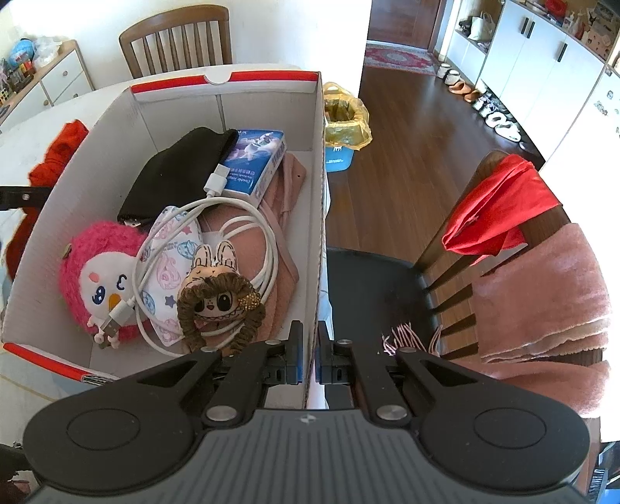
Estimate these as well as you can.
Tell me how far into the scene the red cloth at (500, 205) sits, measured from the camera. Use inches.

13.3 inches

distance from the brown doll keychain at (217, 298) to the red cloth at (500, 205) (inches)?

14.9 inches

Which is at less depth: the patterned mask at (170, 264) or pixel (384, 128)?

the patterned mask at (170, 264)

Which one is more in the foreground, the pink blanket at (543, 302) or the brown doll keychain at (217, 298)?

the brown doll keychain

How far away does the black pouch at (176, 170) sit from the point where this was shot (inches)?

8.8 inches

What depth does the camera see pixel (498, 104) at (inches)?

62.0 inches

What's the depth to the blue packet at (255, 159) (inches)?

9.1 inches

